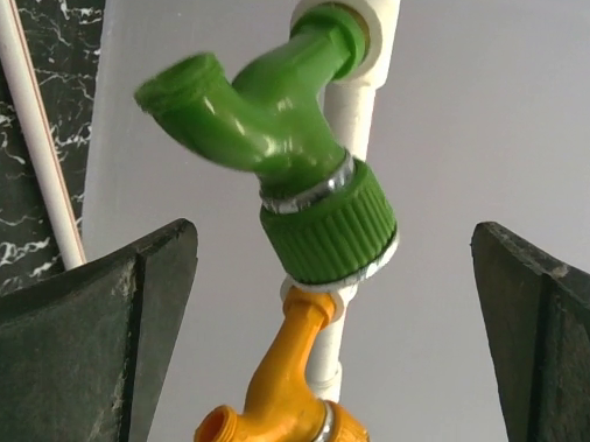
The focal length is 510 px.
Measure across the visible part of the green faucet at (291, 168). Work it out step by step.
True size ≈ 6.9 cm
Edge pixels: (250, 63), (338, 285)
Size in pixels = √((338 − 250)² + (285 − 63)²) = 239 px
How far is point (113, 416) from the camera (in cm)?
9.7
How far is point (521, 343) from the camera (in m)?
0.105
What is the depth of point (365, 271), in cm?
15.2
